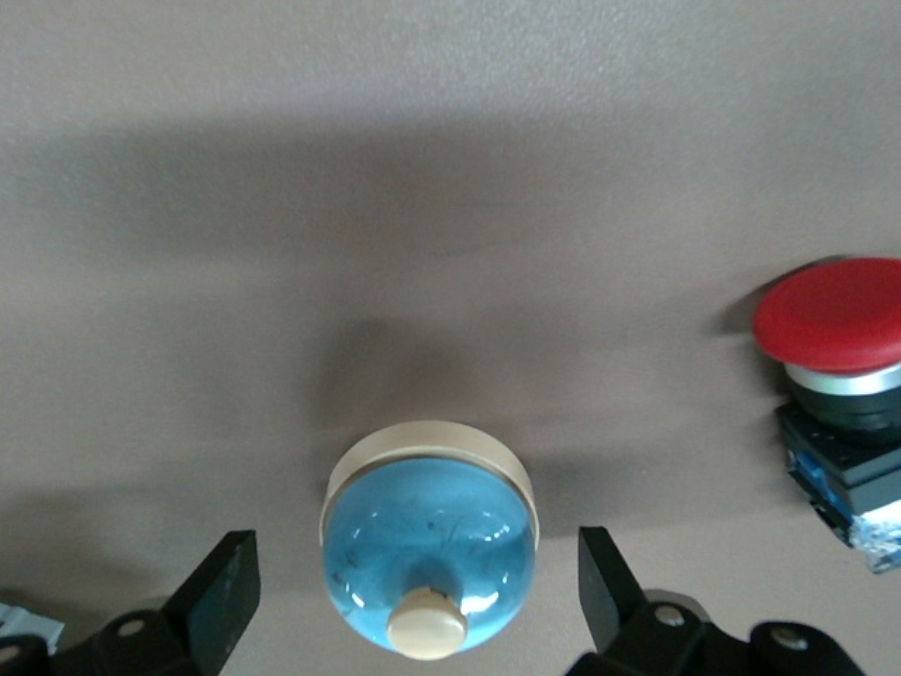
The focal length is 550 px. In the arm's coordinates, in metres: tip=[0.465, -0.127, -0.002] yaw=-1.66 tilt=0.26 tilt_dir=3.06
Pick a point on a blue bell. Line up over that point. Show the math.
Blue bell: at (427, 554)
Spot straight below the gripper: (417, 538)
Offset right in the image ≈ 0.004 m
Offset up in the image ≈ 0.018 m, ignoring height (the point only appears below the landing spot because of the viewpoint)
Image right, in the arm's axes = (cos(yaw), sin(yaw)) = (cos(-1.66), sin(-1.66)) = (-0.089, -0.996)
Image up, in the arm's axes = (-sin(yaw), cos(yaw)) = (0.996, -0.089)
Move = offset right · image right + offset up · image up = 0.004 · (-0.089, -0.996) + 0.018 · (0.996, -0.089) = (0.018, -0.006) m
Target = tip + move = (0.465, -0.127) + (0.018, -0.006) = (0.483, -0.133) m
Distance to move = √(0.018² + (-0.006)²) = 0.019 m
Already lined up (within 0.02 m)? 0.019 < 0.02, so yes
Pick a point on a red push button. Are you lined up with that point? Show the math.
Red push button: at (839, 379)
Spot straight below the gripper: (417, 538)
Offset right in the image ≈ 0.096 m
Offset up in the image ≈ 0.063 m
Image right, in the arm's axes = (cos(yaw), sin(yaw)) = (cos(-1.66), sin(-1.66)) = (-0.089, -0.996)
Image up, in the arm's axes = (-sin(yaw), cos(yaw)) = (0.996, -0.089)
Move = offset right · image right + offset up · image up = 0.096 · (-0.089, -0.996) + 0.063 · (0.996, -0.089) = (0.054, -0.101) m
Target = tip + move = (0.465, -0.127) + (0.054, -0.101) = (0.519, -0.228) m
Distance to move = √(0.054² + (-0.101)²) = 0.115 m
Lined up (within 0.02 m)? 0.115 ≥ 0.02, so no
